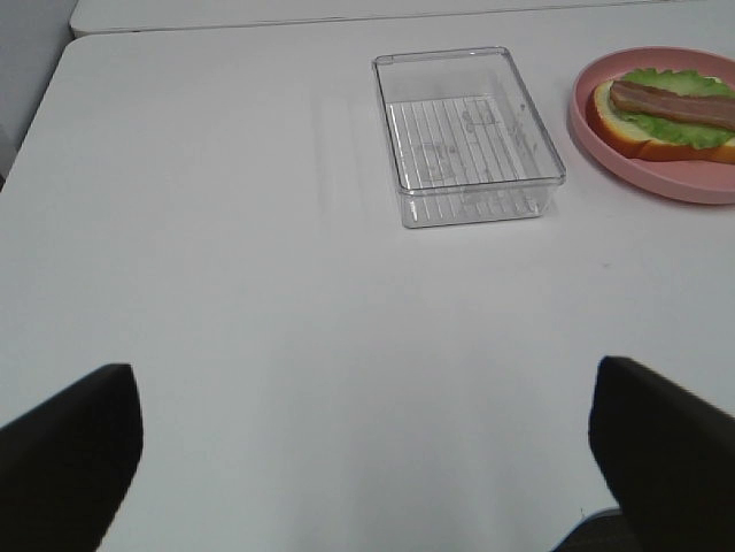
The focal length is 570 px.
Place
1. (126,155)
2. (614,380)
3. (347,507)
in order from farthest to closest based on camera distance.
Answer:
(126,155), (347,507), (614,380)

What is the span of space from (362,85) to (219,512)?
43.4 centimetres

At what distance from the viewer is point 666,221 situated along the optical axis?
0.480 meters

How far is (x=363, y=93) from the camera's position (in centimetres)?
59.7

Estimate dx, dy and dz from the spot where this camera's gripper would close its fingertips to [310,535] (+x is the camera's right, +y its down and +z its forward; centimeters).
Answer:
(-3.1, 13.1, 20.7)

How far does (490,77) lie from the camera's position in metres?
0.574

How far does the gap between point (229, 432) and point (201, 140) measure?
297mm

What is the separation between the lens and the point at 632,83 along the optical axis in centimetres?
54.5

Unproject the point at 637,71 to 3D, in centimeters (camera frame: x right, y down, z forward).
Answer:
(26.8, -17.6, 56.2)

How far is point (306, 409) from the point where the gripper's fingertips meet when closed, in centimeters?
26.8

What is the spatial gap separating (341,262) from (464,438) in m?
0.165

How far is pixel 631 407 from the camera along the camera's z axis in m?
0.106

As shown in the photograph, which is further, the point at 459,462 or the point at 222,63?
the point at 222,63

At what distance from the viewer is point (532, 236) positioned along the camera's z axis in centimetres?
47.1

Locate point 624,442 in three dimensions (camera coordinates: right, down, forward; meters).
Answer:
(0.049, 0.036, 0.109)

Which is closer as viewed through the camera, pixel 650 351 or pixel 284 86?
pixel 650 351

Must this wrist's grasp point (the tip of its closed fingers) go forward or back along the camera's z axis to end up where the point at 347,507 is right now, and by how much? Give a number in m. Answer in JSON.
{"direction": "forward", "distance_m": 0.216}

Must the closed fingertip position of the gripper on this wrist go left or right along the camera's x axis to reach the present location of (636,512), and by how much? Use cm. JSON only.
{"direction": "right", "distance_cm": 5.0}

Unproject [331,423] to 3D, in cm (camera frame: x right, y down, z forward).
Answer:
(-2.2, 11.2, 36.9)

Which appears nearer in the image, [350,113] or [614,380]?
[614,380]

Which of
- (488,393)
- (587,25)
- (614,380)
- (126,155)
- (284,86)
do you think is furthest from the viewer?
(587,25)

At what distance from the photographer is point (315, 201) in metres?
0.497

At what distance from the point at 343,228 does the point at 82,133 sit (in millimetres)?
285

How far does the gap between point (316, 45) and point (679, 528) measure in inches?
25.06

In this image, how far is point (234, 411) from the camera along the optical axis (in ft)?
1.231

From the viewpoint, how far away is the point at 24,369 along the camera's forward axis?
39.6 cm

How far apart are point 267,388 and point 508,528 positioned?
173 mm
